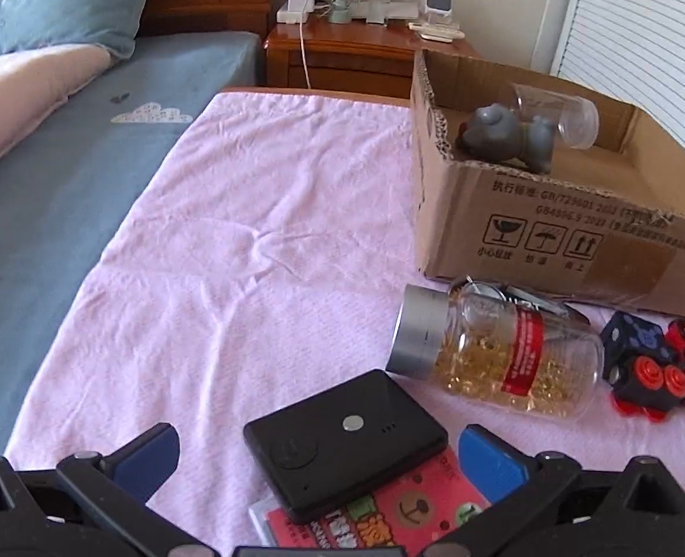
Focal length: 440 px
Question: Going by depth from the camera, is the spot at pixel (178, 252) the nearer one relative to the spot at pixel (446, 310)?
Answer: nope

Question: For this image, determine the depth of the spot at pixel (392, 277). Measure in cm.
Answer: roughly 24.2 cm

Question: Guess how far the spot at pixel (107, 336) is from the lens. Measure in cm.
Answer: roughly 19.7 cm

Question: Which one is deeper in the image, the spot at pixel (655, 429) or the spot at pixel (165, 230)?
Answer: the spot at pixel (165, 230)

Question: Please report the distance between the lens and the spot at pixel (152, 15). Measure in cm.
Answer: roughly 88.0 cm

